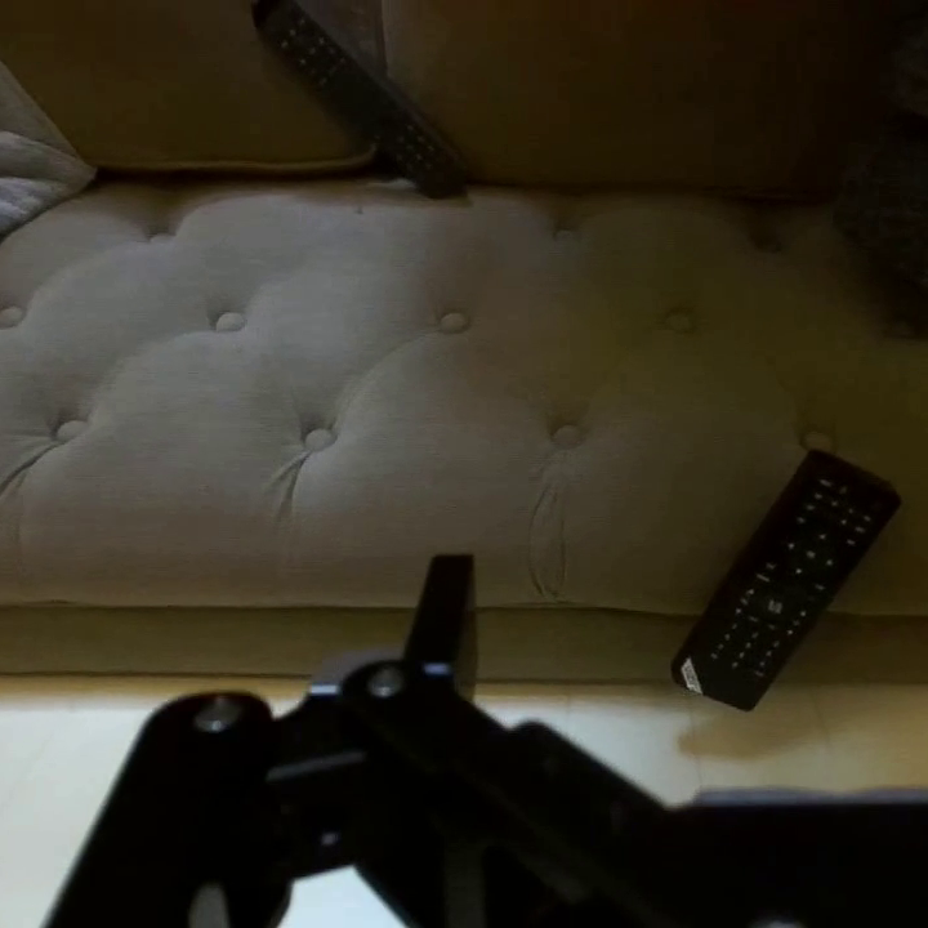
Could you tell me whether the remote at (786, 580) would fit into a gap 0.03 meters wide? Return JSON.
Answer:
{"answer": false}
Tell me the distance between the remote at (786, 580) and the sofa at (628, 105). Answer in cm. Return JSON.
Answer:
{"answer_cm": 38.2}
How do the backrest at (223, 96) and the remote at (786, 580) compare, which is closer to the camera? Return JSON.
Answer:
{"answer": "remote"}
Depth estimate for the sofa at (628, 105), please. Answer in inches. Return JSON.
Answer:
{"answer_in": 27.5}
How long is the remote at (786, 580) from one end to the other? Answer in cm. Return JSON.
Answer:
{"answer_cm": 16.1}
